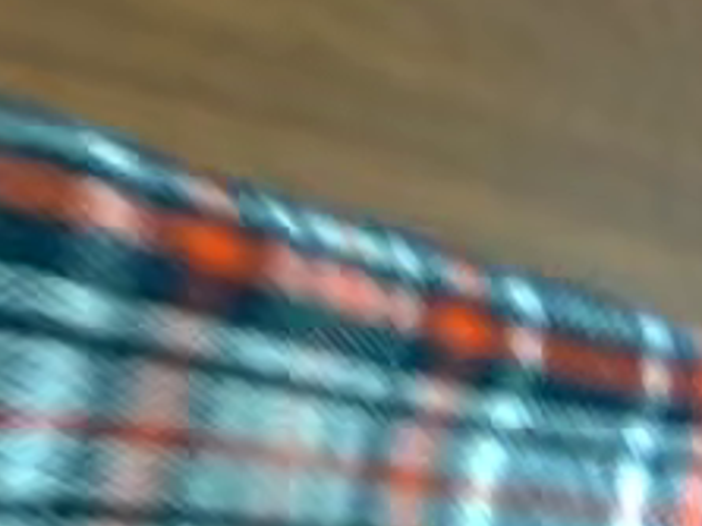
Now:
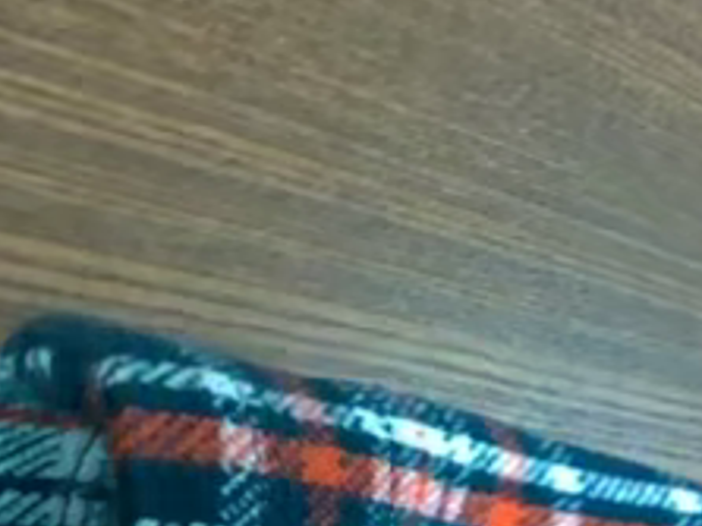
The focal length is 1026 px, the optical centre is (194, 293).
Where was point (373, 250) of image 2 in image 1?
[332, 85]
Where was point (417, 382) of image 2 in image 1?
[378, 219]
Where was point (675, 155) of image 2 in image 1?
[668, 17]
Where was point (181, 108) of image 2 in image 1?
out of view
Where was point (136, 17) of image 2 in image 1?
out of view
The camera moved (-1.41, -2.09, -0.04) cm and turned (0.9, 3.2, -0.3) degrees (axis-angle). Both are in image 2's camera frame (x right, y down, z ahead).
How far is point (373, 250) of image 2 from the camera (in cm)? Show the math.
Match in image 1: (332, 85)
Lens distortion: small
Corrected for the turn = (332, 85) rotated by (-0.9, -3.2, 0.3) degrees = (275, 103)
Parallax in y = 103 − 250 = -147 px
Pixels from centre = 103 − 293 = -190 px
Depth = (focal length × move down − pixels from centre × move ahead) ÷ parallax = (1026 × (-2.09) − (-190) × (-0.04)) ÷ (-147) = (-2144.34 − 7.6) ÷ (-147) = -2151.94 ÷ (-147) = 14.6 cm
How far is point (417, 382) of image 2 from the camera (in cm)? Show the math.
Match in image 1: (378, 219)
Lens distortion: small
Corrected for the turn = (378, 219) rotated by (-0.9, -3.2, 0.3) degrees = (320, 237)
Parallax in y = 237 − 382 = -145 px
Pixels from centre = 237 − 293 = -56 px
Depth = (focal length × move down − pixels from centre × move ahead) ÷ parallax = (1026 × (-2.09) − (-56) × (-0.04)) ÷ (-145) = (-2144.34 − 2.24) ÷ (-145) = -2146.58 ÷ (-145) = 14.8 cm
